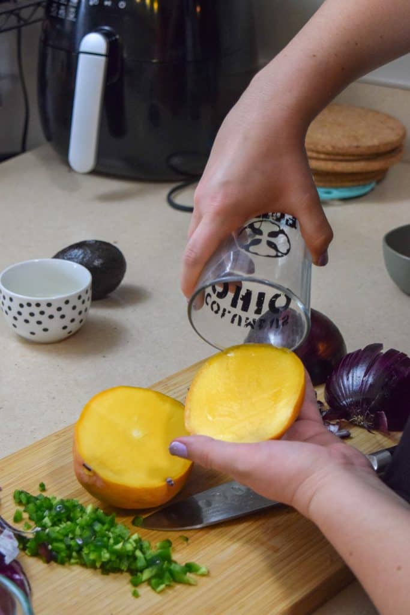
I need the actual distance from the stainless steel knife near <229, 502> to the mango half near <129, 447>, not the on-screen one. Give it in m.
0.084 meters
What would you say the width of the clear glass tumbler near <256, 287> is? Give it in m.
0.087 meters
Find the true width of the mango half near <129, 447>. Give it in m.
0.086 meters
